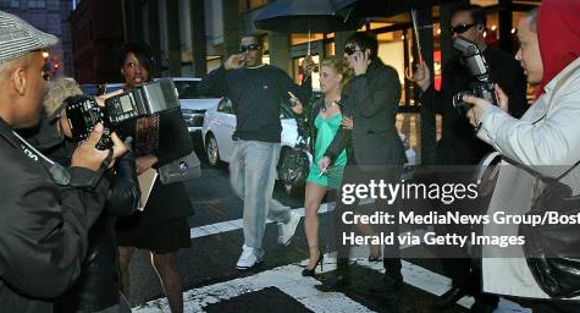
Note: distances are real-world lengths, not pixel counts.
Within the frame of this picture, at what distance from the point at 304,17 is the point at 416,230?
3.11 metres

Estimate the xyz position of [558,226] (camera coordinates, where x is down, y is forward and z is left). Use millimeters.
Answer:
(255, 1920, -976)

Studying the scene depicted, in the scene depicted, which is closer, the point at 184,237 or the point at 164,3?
the point at 184,237

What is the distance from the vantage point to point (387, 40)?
1732 centimetres

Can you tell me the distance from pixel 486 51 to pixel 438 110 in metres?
0.65

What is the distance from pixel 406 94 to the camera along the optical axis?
16.8 meters

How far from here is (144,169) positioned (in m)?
3.22

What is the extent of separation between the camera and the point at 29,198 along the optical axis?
4.20ft

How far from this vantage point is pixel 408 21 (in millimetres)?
16120

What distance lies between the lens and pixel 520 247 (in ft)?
6.87

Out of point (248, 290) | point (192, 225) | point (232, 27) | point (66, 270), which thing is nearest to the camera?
point (66, 270)

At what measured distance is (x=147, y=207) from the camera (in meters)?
3.36

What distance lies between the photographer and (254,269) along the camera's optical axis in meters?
5.12

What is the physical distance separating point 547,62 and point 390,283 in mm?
2841

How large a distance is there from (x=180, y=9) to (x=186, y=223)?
29.4m

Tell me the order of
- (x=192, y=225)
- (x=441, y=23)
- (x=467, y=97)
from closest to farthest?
1. (x=467, y=97)
2. (x=192, y=225)
3. (x=441, y=23)

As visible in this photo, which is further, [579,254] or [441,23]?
[441,23]

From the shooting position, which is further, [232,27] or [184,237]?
[232,27]

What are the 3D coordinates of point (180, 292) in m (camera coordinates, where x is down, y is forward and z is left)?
(0.97, 3.59, 0.78)

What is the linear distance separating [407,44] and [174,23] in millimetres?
18512

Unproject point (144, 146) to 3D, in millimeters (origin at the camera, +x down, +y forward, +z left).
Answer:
(-69, 3336, 970)

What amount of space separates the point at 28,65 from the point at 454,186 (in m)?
3.68

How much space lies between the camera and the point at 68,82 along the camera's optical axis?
109 inches
